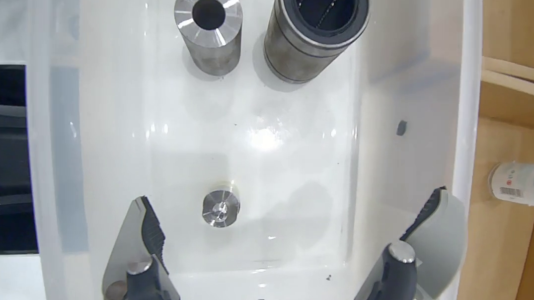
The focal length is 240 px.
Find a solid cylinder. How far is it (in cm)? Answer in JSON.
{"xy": [208, 15], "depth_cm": 13.8}
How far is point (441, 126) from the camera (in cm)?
12.3
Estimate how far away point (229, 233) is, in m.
0.199
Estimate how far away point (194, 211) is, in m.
0.193
